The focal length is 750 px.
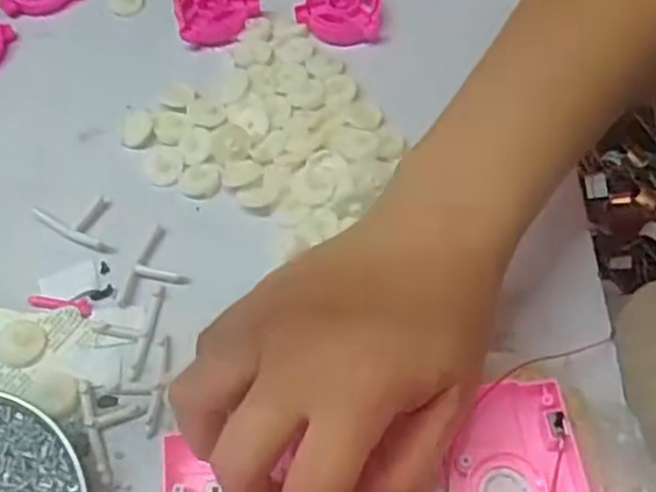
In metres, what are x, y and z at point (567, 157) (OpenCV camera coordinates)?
(0.097, -0.036, 0.301)

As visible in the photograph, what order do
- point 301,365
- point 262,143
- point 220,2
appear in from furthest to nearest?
point 220,2
point 262,143
point 301,365

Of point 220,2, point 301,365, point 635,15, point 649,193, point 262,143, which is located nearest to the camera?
point 301,365

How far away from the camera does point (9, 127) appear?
45.0 cm

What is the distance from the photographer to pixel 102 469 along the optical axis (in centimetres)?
33.9

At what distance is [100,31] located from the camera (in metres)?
0.496

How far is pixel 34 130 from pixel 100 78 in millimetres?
54

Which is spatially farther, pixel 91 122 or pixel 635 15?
pixel 91 122

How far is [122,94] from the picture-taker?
464 mm

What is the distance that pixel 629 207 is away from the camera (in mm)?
792

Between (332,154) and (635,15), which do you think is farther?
(332,154)

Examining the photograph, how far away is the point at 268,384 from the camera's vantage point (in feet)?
0.851

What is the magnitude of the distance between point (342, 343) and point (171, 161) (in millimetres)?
223

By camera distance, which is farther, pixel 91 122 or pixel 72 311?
pixel 91 122

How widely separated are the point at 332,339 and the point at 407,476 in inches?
2.41

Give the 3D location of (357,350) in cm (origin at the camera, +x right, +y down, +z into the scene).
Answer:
(1.0, 3.5, 24.9)

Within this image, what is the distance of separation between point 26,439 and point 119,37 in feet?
0.893

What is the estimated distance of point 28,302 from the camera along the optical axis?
0.388m

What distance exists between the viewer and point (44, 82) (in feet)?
1.555

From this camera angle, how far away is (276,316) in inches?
10.44

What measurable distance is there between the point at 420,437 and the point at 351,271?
0.065m

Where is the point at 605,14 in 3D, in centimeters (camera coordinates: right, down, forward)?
(12.1, -10.1, 32.3)

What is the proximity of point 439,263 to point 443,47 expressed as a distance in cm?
26.6
